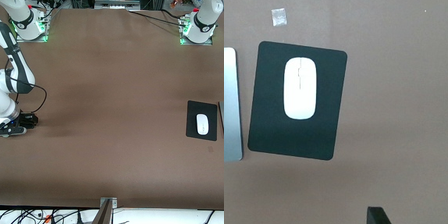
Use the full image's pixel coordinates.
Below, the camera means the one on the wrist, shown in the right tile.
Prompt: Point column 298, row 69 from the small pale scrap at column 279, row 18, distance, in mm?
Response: ~98 millimeters

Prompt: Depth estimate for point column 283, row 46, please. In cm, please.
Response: I'd say 53.9 centimeters.

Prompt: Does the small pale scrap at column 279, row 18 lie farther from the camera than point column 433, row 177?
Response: no

